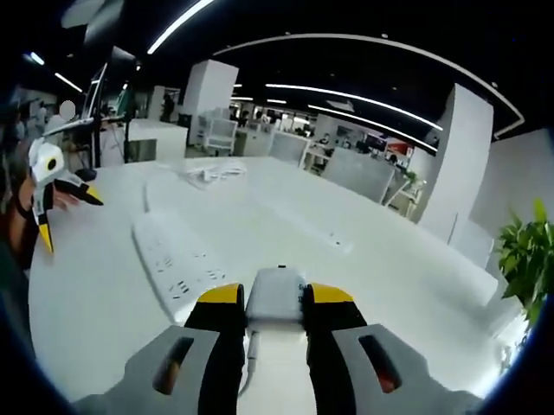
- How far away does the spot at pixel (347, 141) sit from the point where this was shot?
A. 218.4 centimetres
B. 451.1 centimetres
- B. 451.1 centimetres
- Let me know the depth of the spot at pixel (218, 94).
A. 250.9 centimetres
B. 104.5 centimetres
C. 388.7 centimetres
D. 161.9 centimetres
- C. 388.7 centimetres
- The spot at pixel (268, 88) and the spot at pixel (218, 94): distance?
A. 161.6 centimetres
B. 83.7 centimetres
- A. 161.6 centimetres
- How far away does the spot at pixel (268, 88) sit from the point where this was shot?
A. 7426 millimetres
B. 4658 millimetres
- B. 4658 millimetres
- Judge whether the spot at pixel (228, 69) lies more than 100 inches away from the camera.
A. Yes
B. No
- A. Yes
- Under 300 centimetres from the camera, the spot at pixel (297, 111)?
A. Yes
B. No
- B. No
